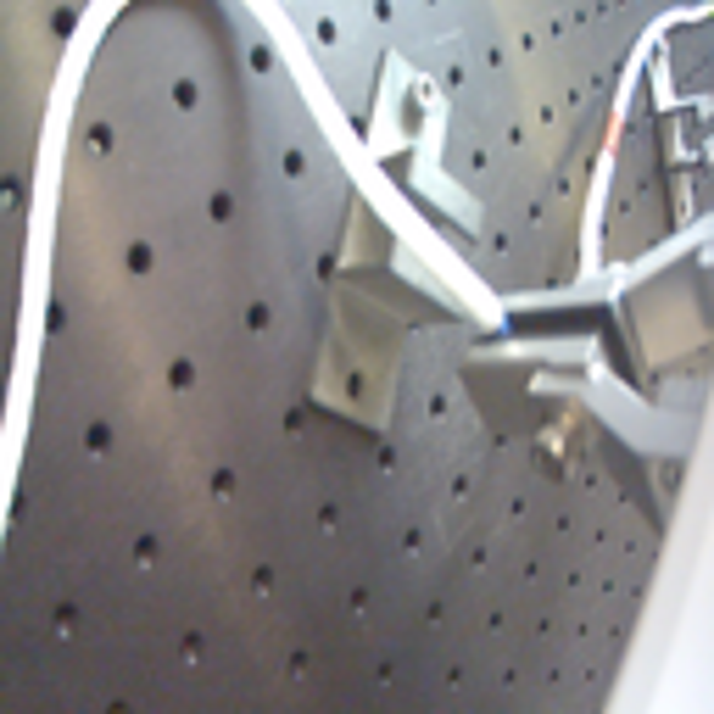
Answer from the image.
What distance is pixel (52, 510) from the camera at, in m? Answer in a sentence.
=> Seen from the camera, pixel (52, 510) lies at a depth of 0.121 m.
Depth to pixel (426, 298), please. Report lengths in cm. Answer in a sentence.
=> The distance from the camera to pixel (426, 298) is 15.4 cm.
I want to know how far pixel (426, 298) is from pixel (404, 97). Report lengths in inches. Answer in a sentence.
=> distance from pixel (426, 298) to pixel (404, 97) is roughly 2.1 in
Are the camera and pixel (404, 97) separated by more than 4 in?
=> Yes.
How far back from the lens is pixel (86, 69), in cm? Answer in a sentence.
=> Looking through the camera, pixel (86, 69) is about 12.3 cm away.
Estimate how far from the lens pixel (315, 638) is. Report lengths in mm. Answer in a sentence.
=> The distance between the lens and pixel (315, 638) is 165 mm.
